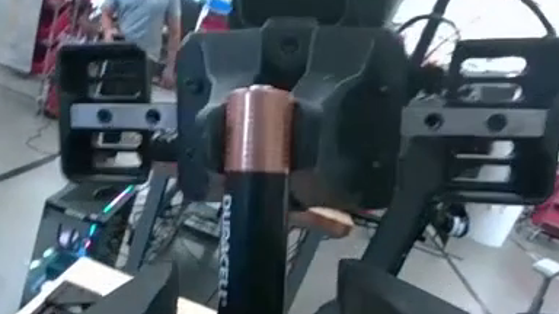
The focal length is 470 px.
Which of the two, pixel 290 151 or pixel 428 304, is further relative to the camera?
pixel 290 151

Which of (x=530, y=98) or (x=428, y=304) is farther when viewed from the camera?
(x=530, y=98)

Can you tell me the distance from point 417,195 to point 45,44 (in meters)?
4.712

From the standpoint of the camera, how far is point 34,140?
365.0cm

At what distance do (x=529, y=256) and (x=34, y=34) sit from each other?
18.886 feet

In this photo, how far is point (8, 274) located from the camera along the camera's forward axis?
1946 millimetres

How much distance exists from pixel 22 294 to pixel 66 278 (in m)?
1.345

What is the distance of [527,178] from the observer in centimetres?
17.7

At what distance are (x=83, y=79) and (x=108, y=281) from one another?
585 mm

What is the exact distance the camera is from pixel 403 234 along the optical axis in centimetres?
53.7

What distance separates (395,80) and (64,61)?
128mm

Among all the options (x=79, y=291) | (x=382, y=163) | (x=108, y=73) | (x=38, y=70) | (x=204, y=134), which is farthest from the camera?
(x=38, y=70)

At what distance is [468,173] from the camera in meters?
0.186

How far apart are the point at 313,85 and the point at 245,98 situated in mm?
45

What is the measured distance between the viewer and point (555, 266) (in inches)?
94.11

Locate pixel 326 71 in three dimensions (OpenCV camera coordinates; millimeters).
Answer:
(14, -26, 152)

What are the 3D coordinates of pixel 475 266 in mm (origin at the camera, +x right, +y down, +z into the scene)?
(1897, 1086, 4791)

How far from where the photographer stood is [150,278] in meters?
0.088

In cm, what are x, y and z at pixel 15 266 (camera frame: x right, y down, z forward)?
(-122.3, 50.4, 201.2)

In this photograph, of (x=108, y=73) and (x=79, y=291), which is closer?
(x=108, y=73)

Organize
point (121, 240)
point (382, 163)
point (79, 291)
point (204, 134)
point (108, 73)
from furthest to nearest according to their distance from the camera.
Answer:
point (121, 240)
point (79, 291)
point (108, 73)
point (382, 163)
point (204, 134)

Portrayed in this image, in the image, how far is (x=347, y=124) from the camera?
6.13 inches

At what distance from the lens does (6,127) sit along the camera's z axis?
3.673m
